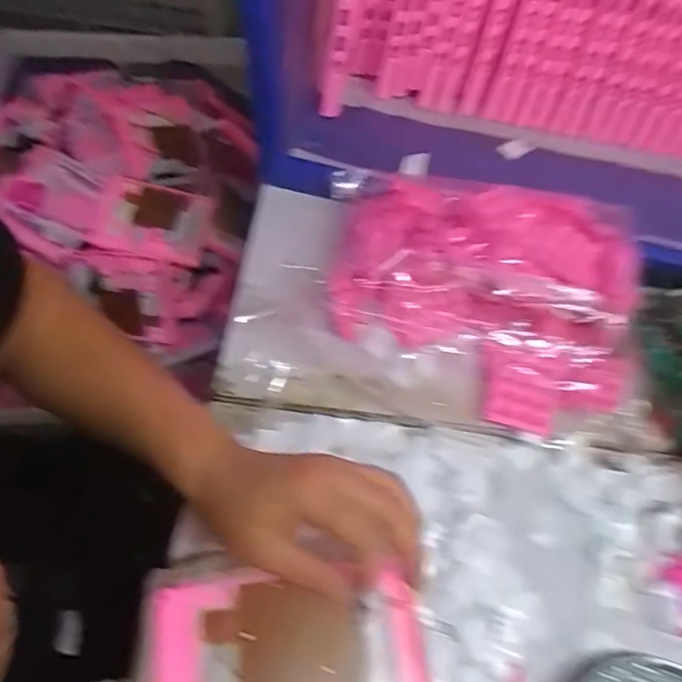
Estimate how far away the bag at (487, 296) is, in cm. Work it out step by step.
Endpoints: (327, 304), (637, 304)
Physical span ≈ 25.8 cm
Apparent span = 637 − 327 = 310 px
Focal length ≈ 540 px
Depth = focal length × physical span ÷ apparent span = 540 × 25.8 ÷ 310 = 44.9 cm
